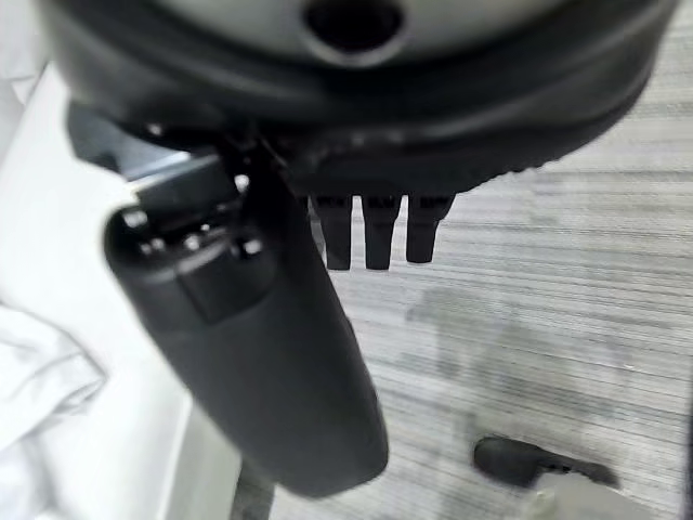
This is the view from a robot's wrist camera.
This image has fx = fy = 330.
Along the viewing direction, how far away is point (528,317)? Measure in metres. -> 0.557 m
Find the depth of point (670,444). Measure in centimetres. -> 46.6 cm
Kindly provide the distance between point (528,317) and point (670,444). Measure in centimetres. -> 25.3 cm
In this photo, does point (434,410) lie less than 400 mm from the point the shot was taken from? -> Nope
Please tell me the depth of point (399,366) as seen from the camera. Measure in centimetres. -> 60.1 cm
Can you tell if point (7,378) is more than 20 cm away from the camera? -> Yep
